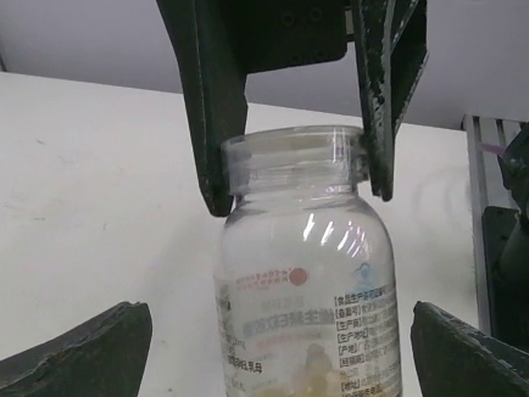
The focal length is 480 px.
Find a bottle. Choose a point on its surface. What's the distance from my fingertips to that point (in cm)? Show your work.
Where the fingertips would meet: pixel (277, 314), depth ≈ 14.9 cm
Bottle: pixel (305, 279), depth ≈ 11.3 cm
Ahead = object depth - fingertip depth = 11.3 - 14.9 = -3.6 cm
Right of the fingertips ≈ 0.7 cm
Down from the fingertips ≈ -1.3 cm
Distance = sqrt(ahead^2 + right^2 + down^2) = sqrt((-3.6)^2 + 0.7^2 + (-1.3)^2) = 3.9 cm
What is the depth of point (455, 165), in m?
0.55
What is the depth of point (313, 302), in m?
0.11
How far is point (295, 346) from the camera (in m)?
0.11
